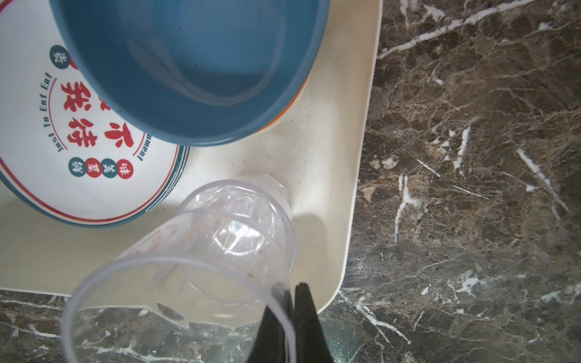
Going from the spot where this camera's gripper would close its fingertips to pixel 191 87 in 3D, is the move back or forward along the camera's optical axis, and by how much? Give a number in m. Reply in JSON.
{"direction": "forward", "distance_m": 0.026}

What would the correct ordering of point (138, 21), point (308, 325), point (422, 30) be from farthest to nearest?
point (422, 30)
point (138, 21)
point (308, 325)

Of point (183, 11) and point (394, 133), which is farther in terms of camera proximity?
point (394, 133)

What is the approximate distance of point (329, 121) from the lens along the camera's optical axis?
0.201m

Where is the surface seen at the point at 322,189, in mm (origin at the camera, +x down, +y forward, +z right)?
(10, 212, 33)

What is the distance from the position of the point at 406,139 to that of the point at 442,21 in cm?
10.1

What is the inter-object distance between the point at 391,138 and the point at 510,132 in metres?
0.114

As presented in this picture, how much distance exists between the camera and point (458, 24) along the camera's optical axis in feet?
0.607

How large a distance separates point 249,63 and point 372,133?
0.139 m

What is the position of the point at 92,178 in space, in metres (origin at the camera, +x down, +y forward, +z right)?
(-0.001, 0.205, -0.201)

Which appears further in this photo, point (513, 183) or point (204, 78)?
point (513, 183)

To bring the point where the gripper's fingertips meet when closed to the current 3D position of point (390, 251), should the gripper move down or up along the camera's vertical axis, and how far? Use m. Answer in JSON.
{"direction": "down", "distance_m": 0.025}

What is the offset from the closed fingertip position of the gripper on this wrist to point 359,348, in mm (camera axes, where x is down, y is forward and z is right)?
(146, 157, 86)

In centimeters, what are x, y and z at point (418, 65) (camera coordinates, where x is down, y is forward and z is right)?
(-10.2, 19.3, 12.1)

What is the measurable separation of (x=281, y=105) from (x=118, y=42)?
0.088 m

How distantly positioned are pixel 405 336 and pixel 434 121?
236 millimetres

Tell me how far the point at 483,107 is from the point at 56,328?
0.561 meters

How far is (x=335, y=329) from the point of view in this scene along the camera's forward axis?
0.814 ft

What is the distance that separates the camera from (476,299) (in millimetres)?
232

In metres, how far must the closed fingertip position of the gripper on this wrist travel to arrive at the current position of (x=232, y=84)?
0.112

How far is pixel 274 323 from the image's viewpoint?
0.070 m

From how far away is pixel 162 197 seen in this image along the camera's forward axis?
19.2 centimetres

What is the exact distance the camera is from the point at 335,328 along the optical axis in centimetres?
24.8

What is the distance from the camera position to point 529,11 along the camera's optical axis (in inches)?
7.11

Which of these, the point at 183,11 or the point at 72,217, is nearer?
the point at 183,11

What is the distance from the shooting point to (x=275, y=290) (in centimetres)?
8.8

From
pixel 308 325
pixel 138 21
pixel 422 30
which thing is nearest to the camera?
pixel 308 325
